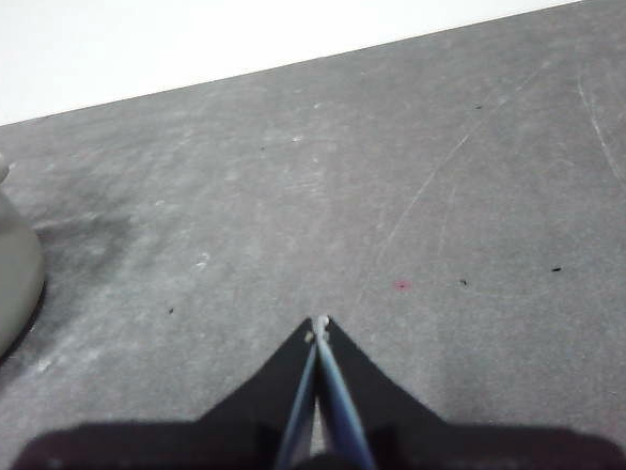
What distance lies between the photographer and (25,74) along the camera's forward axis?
0.782 meters

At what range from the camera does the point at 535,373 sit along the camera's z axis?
231 mm

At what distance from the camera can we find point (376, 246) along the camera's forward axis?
1.106 feet

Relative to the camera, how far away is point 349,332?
0.279 m

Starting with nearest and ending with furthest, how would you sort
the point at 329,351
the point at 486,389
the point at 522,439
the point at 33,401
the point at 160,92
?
the point at 522,439 → the point at 329,351 → the point at 486,389 → the point at 33,401 → the point at 160,92

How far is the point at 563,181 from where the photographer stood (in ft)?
1.134

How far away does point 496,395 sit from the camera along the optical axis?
22.6 centimetres

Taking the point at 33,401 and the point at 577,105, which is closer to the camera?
the point at 33,401

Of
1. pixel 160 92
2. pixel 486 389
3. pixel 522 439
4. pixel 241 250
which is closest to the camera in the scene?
pixel 522 439

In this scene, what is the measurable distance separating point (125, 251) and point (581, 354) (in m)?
0.341

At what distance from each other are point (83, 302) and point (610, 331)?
343 mm

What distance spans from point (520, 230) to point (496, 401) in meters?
0.131

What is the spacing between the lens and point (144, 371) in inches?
11.54

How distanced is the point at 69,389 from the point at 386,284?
0.204m

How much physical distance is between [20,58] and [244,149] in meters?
0.490

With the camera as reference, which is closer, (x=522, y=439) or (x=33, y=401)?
(x=522, y=439)

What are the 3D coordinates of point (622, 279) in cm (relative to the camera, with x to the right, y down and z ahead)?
(16.9, 2.4, 26.3)

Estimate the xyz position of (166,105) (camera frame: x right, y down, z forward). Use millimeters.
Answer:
(-217, -192, 718)

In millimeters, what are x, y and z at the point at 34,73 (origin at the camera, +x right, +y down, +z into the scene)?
(-446, -260, 781)

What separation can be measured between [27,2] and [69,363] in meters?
0.642

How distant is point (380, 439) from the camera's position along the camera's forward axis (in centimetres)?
6.6

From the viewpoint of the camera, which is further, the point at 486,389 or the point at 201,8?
the point at 201,8

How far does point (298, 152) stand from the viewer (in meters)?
0.488
